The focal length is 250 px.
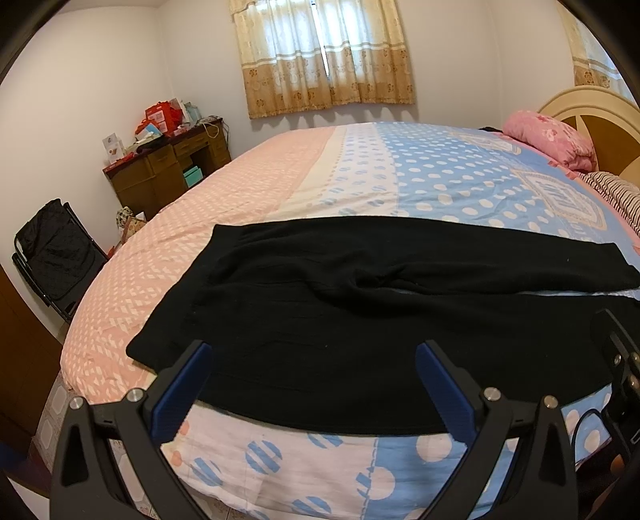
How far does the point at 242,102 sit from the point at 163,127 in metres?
0.813

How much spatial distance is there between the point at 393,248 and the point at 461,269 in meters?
0.093

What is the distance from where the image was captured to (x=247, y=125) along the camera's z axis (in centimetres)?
209.9

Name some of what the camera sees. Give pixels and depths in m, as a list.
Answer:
- bed (360, 192): 0.454 m
- black pants (360, 320): 0.227 m

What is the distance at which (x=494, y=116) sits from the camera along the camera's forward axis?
144.3 centimetres

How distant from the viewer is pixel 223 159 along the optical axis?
2.163 m

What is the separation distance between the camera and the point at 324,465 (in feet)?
0.465

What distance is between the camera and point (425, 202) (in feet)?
1.306

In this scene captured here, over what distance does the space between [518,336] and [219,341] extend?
0.986 ft

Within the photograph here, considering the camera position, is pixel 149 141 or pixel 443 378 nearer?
pixel 443 378

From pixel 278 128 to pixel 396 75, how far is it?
123.4 centimetres

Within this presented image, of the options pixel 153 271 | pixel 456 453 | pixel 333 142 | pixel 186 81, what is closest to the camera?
pixel 456 453

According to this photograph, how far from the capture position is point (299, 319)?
0.236 metres

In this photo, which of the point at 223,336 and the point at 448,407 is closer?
the point at 448,407

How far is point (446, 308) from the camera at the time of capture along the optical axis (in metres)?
0.211

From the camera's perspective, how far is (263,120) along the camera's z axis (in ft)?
6.704

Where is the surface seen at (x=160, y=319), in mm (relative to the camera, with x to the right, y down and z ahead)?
(-172, 53, 236)

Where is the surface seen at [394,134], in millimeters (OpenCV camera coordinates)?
(362, -618, 923)
